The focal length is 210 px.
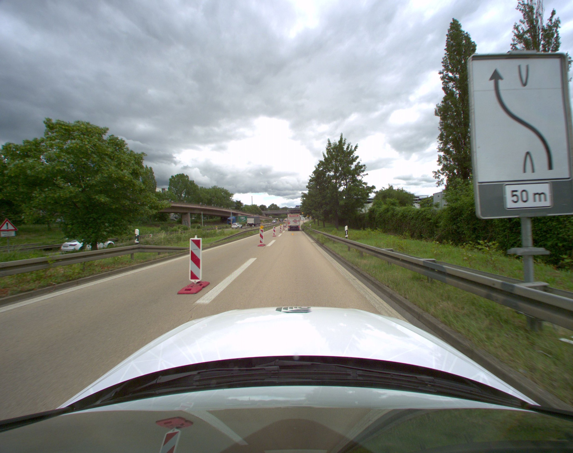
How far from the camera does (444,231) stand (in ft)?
43.1

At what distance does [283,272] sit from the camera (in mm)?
7052

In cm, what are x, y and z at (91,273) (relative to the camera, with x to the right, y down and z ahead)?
(-612, 145, 658)

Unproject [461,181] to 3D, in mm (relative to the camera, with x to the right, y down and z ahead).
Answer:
(24304, -6116, 30540)

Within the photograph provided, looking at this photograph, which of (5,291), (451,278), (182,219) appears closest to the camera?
(451,278)

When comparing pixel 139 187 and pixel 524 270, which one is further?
pixel 139 187

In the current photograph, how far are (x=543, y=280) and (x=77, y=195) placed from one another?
1708 cm

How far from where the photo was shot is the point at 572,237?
6650 mm

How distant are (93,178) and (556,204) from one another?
19.7 meters

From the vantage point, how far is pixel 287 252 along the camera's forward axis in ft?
39.3

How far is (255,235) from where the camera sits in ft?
102

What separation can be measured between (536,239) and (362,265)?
6.66m

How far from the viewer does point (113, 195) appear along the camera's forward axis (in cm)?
1438

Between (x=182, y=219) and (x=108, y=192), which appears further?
(x=182, y=219)

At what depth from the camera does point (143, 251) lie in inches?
362

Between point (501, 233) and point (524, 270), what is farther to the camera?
point (501, 233)

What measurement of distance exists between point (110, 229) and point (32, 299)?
9.11 meters

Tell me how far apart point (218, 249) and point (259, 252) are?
3.34 metres

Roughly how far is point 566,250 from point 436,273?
6577 mm

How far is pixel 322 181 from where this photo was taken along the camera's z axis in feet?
106

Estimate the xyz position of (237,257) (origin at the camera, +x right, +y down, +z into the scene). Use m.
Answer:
(-2.64, 1.58, 10.70)

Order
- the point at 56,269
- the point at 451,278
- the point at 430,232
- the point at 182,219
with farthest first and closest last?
the point at 182,219
the point at 430,232
the point at 56,269
the point at 451,278

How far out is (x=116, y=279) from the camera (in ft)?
21.0
